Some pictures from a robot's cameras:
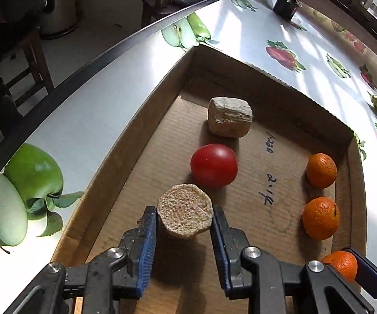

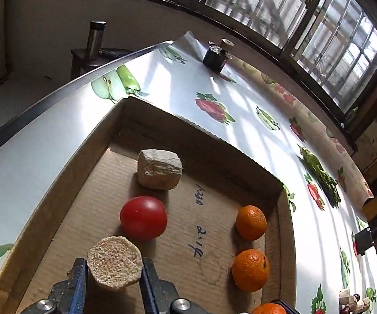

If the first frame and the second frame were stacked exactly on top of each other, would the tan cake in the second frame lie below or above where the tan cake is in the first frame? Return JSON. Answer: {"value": "below"}
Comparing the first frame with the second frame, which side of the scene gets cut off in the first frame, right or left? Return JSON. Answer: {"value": "right"}
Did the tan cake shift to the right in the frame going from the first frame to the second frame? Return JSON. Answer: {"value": "no"}
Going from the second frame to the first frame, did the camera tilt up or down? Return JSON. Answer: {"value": "down"}
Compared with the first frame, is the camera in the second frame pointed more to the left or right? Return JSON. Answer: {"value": "right"}
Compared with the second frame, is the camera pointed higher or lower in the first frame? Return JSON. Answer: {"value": "lower"}
